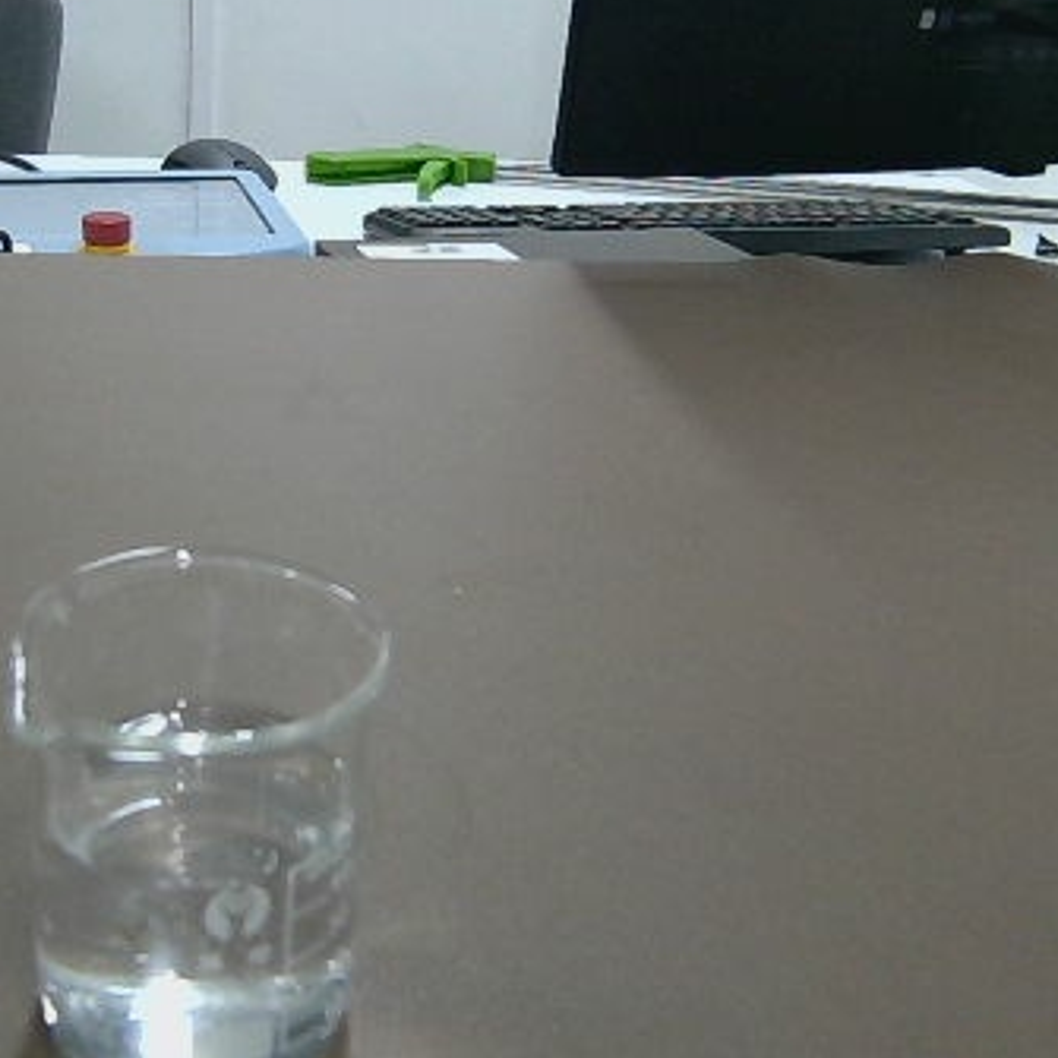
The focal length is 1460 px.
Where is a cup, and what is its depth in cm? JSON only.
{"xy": [194, 686], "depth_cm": 21.1}
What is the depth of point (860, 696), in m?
0.30
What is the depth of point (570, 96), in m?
0.62
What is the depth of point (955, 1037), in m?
0.21
